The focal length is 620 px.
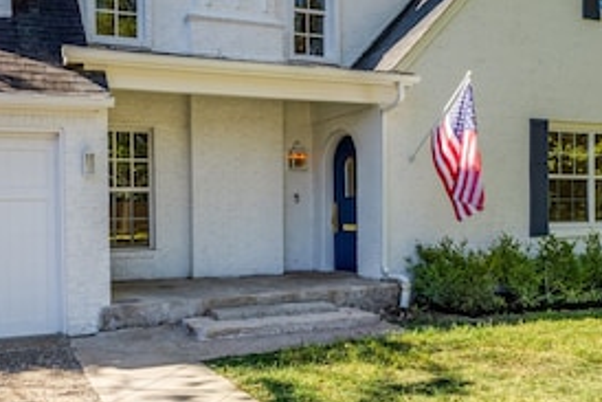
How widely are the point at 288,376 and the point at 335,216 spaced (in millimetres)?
5157

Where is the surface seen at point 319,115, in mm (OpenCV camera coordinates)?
(255, -1456, 10853)

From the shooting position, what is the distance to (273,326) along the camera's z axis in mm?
7620

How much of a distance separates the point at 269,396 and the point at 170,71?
4555 millimetres

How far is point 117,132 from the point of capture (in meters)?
9.62

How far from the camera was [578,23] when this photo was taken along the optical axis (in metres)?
11.3

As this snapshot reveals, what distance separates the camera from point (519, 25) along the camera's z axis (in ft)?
35.3

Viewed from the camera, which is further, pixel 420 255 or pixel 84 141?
pixel 420 255

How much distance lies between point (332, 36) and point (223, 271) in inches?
173

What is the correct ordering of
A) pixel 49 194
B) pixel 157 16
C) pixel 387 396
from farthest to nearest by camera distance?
pixel 157 16, pixel 49 194, pixel 387 396

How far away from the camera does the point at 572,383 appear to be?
5854 mm

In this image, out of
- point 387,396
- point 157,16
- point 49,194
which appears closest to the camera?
point 387,396

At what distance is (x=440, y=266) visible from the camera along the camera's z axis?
933cm

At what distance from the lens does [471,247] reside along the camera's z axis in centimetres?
1026

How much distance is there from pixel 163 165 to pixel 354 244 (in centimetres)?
335

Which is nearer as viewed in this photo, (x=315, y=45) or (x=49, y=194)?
(x=49, y=194)

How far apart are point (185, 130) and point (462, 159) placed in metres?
4.24

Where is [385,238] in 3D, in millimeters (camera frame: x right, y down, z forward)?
(1190, 561, 9452)

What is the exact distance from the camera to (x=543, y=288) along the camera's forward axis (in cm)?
999

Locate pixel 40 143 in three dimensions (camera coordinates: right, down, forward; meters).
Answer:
(-3.12, -0.68, 7.12)

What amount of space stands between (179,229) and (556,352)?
560cm

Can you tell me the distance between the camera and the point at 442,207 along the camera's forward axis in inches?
393
